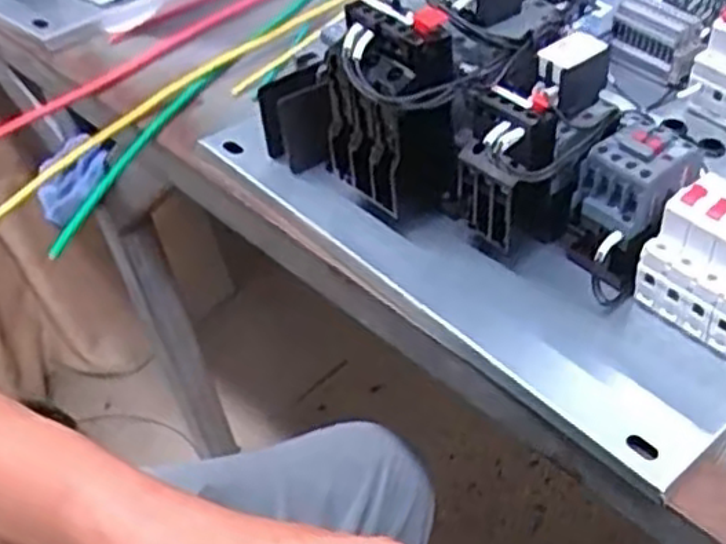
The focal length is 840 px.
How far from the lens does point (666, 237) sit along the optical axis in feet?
1.525

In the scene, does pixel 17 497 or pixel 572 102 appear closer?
pixel 17 497

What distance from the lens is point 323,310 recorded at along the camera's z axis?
1.420 meters

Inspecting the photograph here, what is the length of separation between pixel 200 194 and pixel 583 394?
0.354m

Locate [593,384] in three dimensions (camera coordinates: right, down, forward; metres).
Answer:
(0.129, 0.063, 0.448)

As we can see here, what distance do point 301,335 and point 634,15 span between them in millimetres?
885

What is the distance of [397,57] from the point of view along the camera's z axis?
1.656 ft

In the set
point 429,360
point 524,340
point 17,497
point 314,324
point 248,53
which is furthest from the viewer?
point 314,324

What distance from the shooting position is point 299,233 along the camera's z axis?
0.592 m

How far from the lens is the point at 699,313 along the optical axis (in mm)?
457

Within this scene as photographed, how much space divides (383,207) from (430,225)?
33 mm

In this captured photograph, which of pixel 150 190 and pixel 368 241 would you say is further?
pixel 150 190

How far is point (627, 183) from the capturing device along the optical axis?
47.6cm

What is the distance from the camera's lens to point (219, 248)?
151.1 cm

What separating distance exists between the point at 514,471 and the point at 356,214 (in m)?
0.717

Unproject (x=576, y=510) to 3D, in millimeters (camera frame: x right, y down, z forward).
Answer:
(302, 338, 1125)

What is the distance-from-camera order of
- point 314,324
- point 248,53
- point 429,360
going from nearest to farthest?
point 429,360
point 248,53
point 314,324

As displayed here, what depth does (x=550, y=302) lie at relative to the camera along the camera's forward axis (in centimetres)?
50.7

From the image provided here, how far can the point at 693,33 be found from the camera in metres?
0.675

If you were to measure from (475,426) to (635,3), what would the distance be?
701mm

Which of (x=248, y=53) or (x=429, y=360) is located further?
(x=248, y=53)

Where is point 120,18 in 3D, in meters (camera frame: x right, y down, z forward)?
(-0.206, -0.222, 0.836)

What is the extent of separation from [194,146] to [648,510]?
42.2cm
